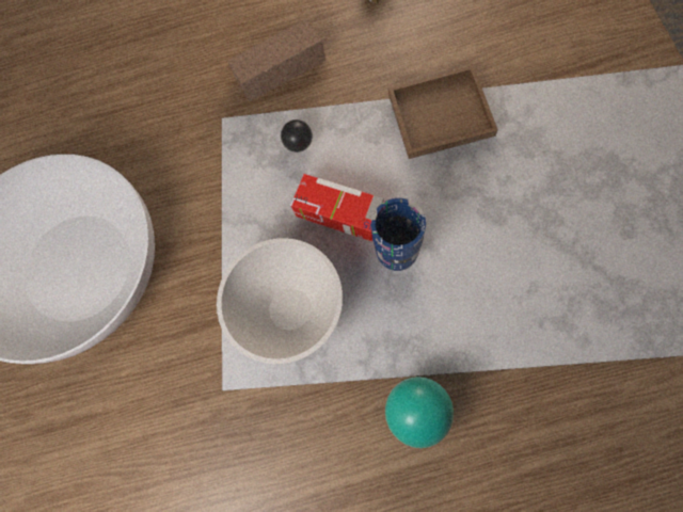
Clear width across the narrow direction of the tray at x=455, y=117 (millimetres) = 83 mm
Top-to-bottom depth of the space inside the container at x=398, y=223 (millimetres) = 90 mm
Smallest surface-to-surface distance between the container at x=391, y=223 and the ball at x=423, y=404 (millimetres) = 117 mm
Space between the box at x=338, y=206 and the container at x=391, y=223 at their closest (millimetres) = 5 mm
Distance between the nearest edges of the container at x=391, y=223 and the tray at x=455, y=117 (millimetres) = 91 mm
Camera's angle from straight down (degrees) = 17°
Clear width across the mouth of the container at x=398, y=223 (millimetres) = 45 mm
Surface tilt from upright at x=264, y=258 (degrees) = 27°
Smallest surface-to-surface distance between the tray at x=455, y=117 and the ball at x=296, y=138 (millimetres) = 104 mm
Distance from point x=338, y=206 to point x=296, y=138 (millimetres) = 102 mm
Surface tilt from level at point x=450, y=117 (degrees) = 0°
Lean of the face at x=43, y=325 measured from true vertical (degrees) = 63°
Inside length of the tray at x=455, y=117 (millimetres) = 98 mm
